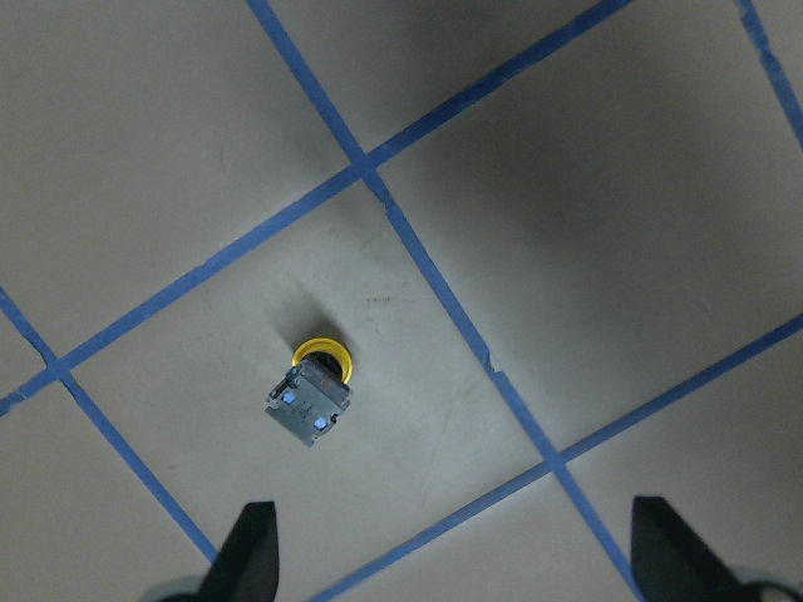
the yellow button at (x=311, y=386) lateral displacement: 61 mm left
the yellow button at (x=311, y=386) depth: 303 mm
